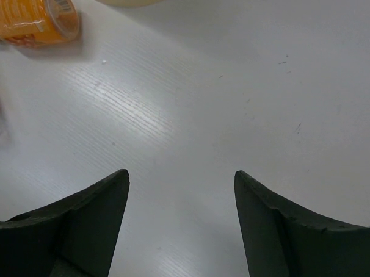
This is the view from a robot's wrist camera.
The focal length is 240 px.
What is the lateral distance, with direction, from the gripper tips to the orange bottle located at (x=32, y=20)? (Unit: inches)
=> 6.6 to the left
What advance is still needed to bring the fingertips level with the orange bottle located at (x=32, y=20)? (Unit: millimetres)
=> 188
